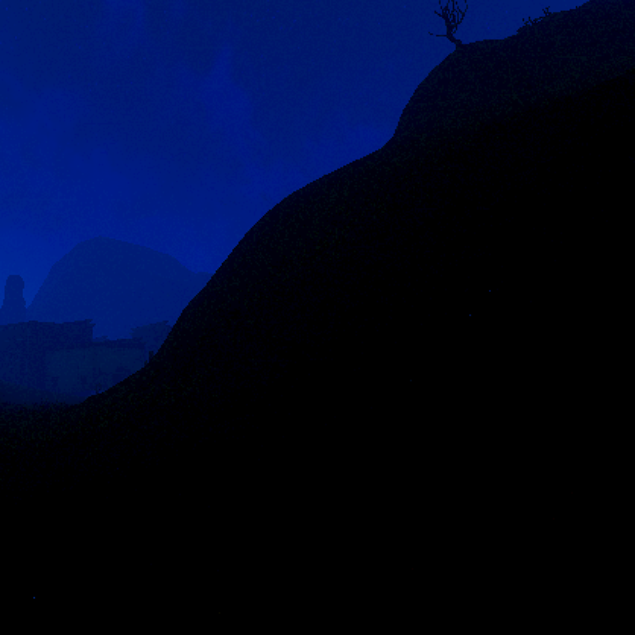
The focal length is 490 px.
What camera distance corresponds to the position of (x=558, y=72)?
24404 mm

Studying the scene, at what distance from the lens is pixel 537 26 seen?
2916 centimetres

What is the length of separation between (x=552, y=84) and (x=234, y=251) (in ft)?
54.7

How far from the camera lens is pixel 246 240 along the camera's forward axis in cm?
2332

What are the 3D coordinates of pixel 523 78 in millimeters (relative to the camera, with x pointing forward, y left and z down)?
(25307, -10417, -12320)

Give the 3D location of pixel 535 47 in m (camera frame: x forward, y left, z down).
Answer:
(27.24, -11.91, -14.96)

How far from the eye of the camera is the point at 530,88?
23.9 metres

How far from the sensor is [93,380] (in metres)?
65.4

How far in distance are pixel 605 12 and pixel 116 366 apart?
218 feet

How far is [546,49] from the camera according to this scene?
26.7 meters

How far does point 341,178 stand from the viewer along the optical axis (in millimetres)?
21962

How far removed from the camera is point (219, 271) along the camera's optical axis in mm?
22723

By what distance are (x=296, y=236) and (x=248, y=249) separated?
11.4ft

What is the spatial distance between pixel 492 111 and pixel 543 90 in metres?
2.72

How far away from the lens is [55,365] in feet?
225

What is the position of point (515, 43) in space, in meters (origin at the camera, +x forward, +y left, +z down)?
(28.21, -11.27, -15.83)
